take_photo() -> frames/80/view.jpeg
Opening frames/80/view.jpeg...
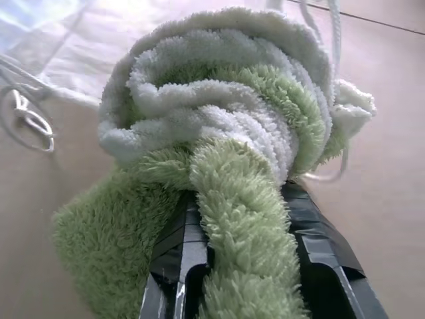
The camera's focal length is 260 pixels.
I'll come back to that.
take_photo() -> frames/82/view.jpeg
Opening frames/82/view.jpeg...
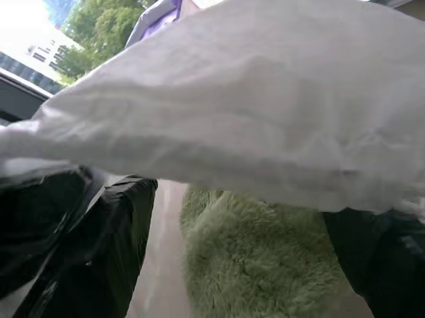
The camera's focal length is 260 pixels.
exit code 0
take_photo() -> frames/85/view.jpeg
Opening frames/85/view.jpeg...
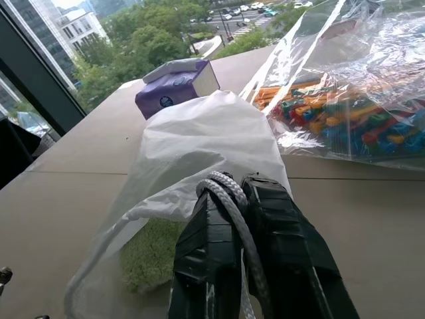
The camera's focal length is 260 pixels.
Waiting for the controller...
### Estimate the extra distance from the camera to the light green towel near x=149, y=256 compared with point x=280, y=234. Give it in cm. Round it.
About 16cm.

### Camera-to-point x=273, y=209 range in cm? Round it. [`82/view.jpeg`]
About 9cm.

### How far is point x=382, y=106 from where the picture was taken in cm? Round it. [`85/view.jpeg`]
About 21cm.

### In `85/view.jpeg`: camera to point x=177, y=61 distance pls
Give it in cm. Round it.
About 42cm.

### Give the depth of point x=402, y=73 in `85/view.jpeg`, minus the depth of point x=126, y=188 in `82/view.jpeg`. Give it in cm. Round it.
15cm.

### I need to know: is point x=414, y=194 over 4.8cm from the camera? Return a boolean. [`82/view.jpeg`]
True

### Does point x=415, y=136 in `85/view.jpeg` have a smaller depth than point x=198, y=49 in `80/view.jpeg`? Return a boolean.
False

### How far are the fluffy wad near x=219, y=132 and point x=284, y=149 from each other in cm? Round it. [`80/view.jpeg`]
About 2cm.

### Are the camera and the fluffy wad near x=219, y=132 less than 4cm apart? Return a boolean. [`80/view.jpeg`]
False

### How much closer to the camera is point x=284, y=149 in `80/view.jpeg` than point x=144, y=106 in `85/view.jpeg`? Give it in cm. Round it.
36cm.

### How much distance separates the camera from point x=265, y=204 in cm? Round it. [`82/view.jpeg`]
About 9cm.

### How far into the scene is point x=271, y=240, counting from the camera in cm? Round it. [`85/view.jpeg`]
About 6cm.

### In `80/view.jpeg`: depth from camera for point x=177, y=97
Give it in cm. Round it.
About 7cm.

